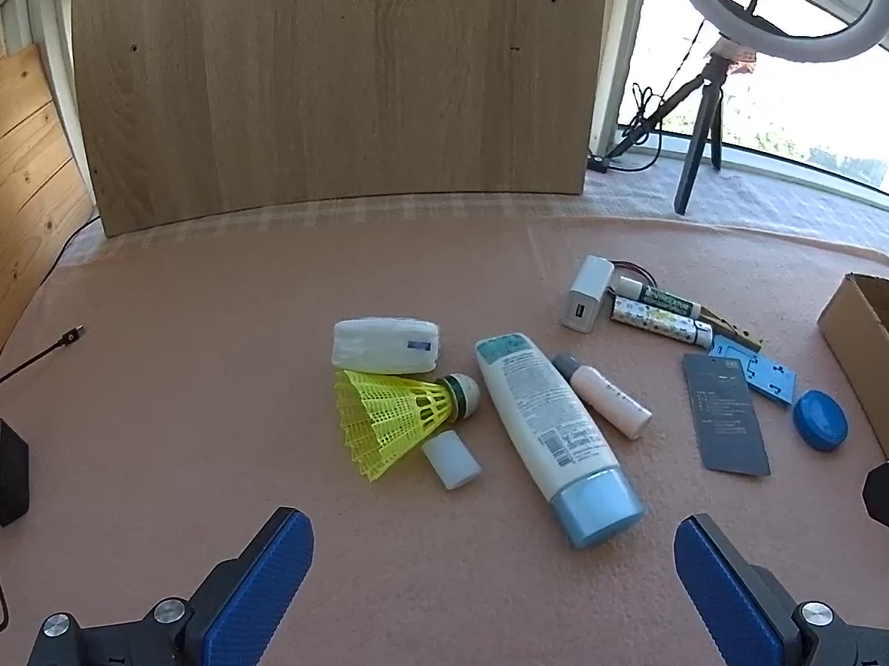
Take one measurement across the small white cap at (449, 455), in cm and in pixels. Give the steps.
True size ≈ 3.1 cm
Endpoints: (436, 435), (466, 482)
Apparent size = √((466 − 436)² + (482 − 435)²) = 56 px
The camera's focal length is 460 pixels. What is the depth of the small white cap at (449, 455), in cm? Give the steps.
Depth = focal length × true size / apparent size = 460 × 3.1 / 56 = 25.5 cm
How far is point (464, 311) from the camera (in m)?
0.338
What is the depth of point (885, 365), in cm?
28.0
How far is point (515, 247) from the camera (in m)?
0.392
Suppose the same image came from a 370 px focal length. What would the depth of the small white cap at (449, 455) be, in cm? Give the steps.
Depth = focal length × true size / apparent size = 370 × 3.1 / 56 = 20.5 cm
